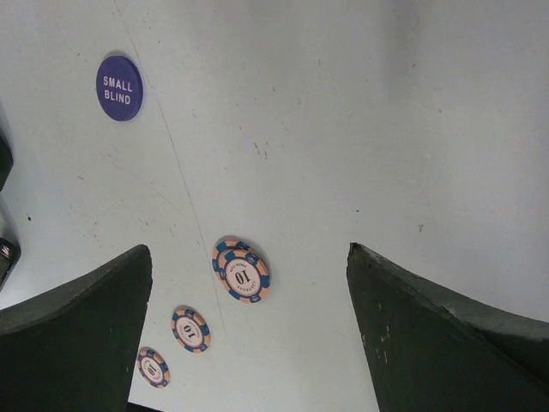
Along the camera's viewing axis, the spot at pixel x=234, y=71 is 226 millimetres out.
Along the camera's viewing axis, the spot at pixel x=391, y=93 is 190 millimetres out.
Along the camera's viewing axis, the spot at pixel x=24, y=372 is 61 millimetres out.
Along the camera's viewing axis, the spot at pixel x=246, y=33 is 216 millimetres out.
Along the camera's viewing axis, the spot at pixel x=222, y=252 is 267 millimetres out.
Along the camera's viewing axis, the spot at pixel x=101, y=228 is 329 millimetres out.
